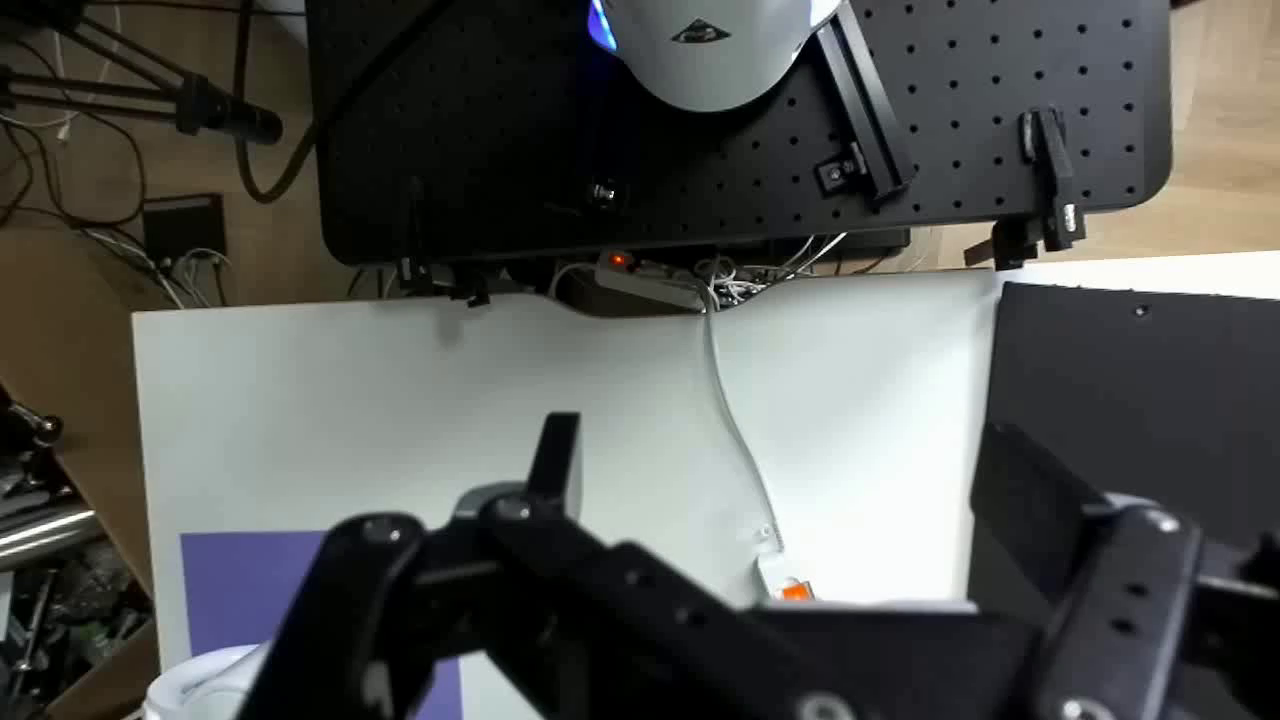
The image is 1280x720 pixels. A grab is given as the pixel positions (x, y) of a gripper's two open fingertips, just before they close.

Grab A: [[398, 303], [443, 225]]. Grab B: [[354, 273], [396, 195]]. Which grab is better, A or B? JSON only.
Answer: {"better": "A", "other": "misses"}

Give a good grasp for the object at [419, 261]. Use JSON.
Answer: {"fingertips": [[389, 255], [434, 242]]}

